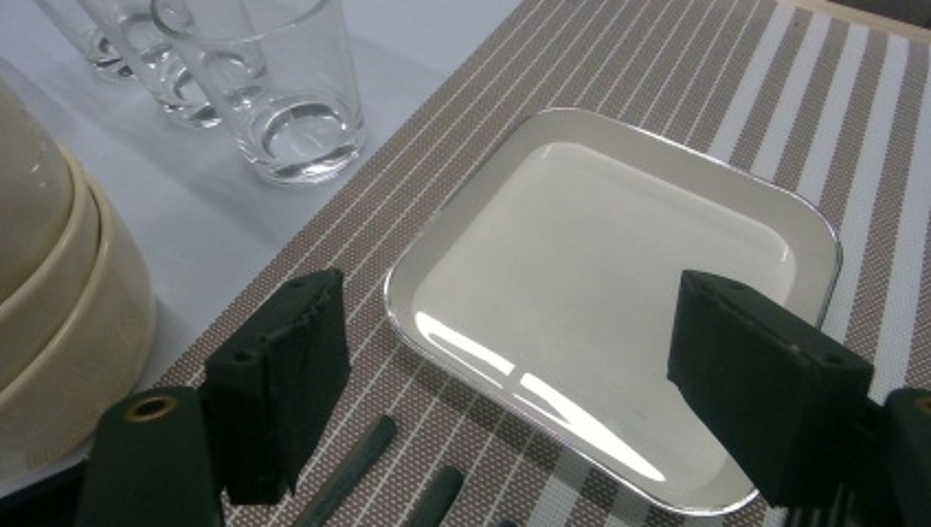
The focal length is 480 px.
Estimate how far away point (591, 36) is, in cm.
30.5
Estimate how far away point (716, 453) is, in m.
0.172
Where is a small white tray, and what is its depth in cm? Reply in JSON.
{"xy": [532, 284], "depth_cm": 21.1}
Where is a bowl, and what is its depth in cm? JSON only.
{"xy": [80, 378], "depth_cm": 14.5}
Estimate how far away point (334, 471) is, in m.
0.172
